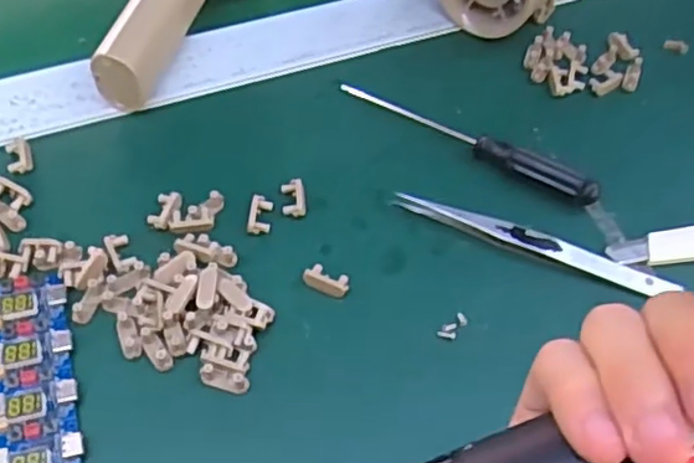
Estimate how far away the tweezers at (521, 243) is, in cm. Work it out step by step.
Opposite edges: (393, 195), (673, 291)
True size across the line of sight ≈ 13.0 cm
Apparent size = √((673 − 393)² + (291 − 195)²) = 296 px
Focal length ≈ 730 px
Distance from the camera = focal length × true size ÷ apparent size = 730 × 13.0 ÷ 296 = 32.1 cm
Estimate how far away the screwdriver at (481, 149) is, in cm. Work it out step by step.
Opposite edges: (343, 83), (599, 198)
True size across the line of sight ≈ 13.5 cm
Apparent size = √((599 − 343)² + (198 − 83)²) = 281 px
Distance from the camera = focal length × true size ÷ apparent size = 730 × 13.5 ÷ 281 = 35.1 cm
